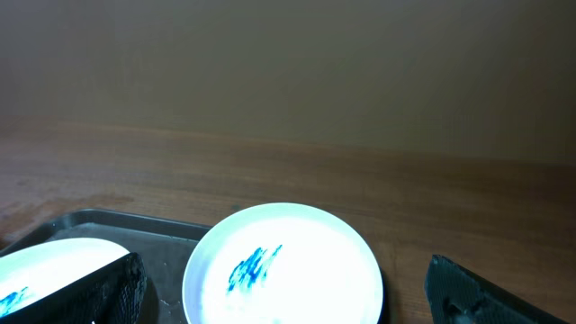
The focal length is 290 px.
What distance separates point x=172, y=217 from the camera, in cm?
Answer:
39.6 cm
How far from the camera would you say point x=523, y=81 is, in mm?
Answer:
514 mm
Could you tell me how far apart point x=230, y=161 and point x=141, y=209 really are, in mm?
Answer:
184 mm
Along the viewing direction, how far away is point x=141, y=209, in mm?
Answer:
410 mm
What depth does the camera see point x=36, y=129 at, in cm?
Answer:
65.5 cm
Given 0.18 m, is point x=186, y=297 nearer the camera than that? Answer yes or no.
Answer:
no
